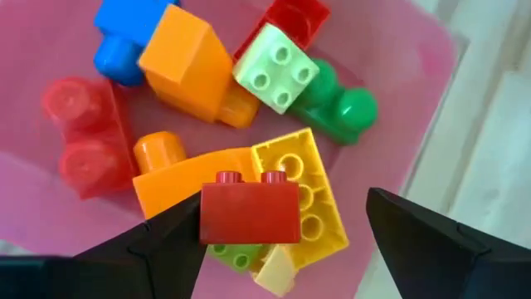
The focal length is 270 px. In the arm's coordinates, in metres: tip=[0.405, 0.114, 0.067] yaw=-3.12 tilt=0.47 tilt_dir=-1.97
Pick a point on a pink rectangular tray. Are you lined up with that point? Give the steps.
Pink rectangular tray: at (384, 42)
Where the gripper would land: (292, 198)
Error right in the image ≈ 0.103 m
Error up in the image ≈ 0.116 m
Image right, in the arm's axes = (cos(yaw), sin(yaw)) = (cos(-3.12), sin(-3.12)) = (-1.000, -0.022)
Image up, in the arm's axes = (-sin(yaw), cos(yaw)) = (0.022, -1.000)
Move = error right × image right + error up × image up = 0.103 × (-1.000, -0.022) + 0.116 × (0.022, -1.000) = (-0.100, -0.118) m
Target = tip + move = (0.405, 0.114) + (-0.100, -0.118) = (0.305, -0.004) m
Distance to move = √((-0.100)² + (-0.118)²) = 0.155 m
Lined up (within 0.02 m)? 0.155 ≥ 0.02, so no
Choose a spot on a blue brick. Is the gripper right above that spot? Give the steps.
Blue brick: at (128, 17)
Where the gripper would land: (292, 198)
Error right in the image ≈ -0.078 m
Error up in the image ≈ 0.094 m
Image right, in the arm's axes = (cos(yaw), sin(yaw)) = (cos(-3.12), sin(-3.12)) = (-1.000, -0.022)
Image up, in the arm's axes = (-sin(yaw), cos(yaw)) = (0.022, -1.000)
Move = error right × image right + error up × image up = -0.078 × (-1.000, -0.022) + 0.094 × (0.022, -1.000) = (0.080, -0.092) m
Target = tip + move = (0.405, 0.114) + (0.080, -0.092) = (0.485, 0.022) m
Distance to move = √(0.080² + (-0.092)²) = 0.122 m
Lined up (within 0.02 m)? 0.122 ≥ 0.02, so no
